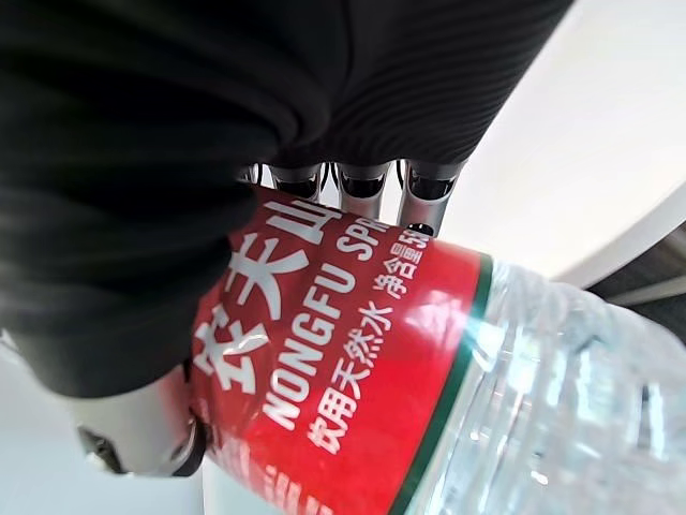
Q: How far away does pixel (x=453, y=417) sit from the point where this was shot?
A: I'd estimate 7.0 centimeters.
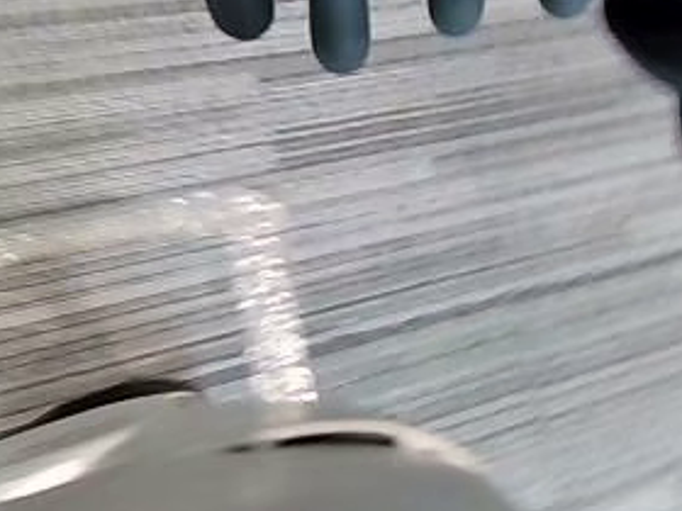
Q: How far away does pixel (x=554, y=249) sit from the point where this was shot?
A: I'd estimate 66.8 centimeters.
